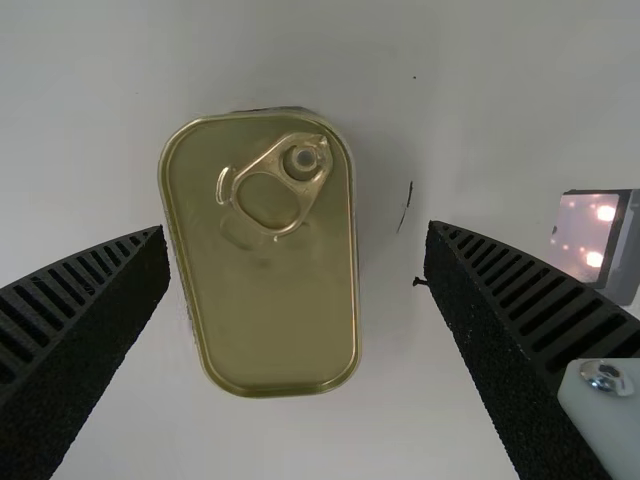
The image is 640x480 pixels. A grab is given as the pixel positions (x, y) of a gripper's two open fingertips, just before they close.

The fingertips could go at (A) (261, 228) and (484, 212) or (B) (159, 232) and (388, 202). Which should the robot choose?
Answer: B

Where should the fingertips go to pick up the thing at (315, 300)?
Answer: [[163, 245], [385, 242]]

